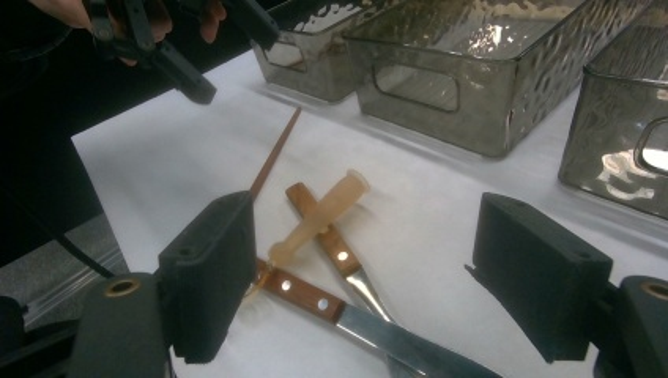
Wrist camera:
Compare the depth of pixel [352, 232] and pixel [218, 175]. Which is farther? Answer: Pixel [218, 175].
Let me know the depth of pixel [161, 123]. Answer: 17.2 in.
In three-dimensional space, how far apart are pixel [607, 337] and pixel [95, 243]? Answer: 61.7 in.
the depth at pixel [607, 337]? Answer: 2.4 in.
What's the distance to pixel [312, 106] from the camera position? Answer: 14.9 in.
ok so pixel [95, 243] and pixel [326, 229], which one is further away from the camera in this shot Answer: Pixel [95, 243].
